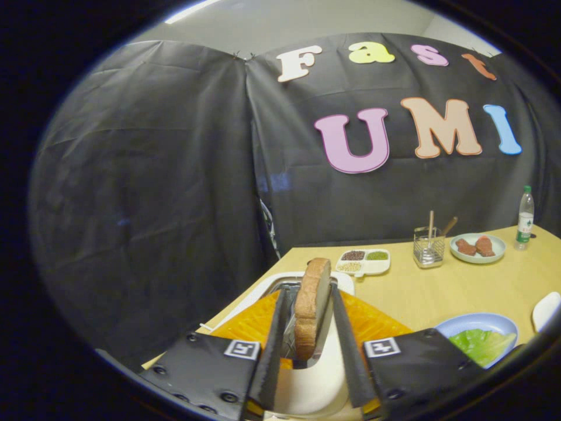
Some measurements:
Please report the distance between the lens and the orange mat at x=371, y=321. 7.8 cm
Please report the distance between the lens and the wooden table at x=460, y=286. 25.4 cm
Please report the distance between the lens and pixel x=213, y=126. 69.8 cm
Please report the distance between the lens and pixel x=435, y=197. 59.8 cm
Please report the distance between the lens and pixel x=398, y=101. 58.4 cm
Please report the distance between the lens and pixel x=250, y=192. 84.3 cm
